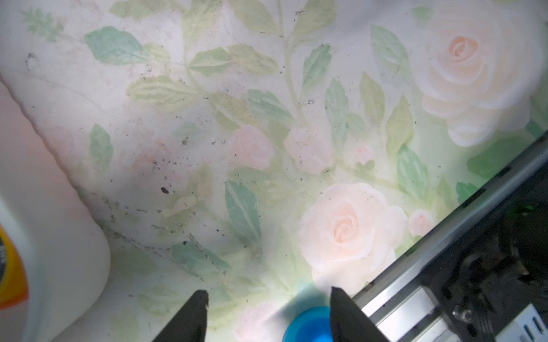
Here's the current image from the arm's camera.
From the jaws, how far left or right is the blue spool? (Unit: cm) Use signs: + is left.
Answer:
-3.2
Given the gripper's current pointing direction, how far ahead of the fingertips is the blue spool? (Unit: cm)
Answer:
2.1
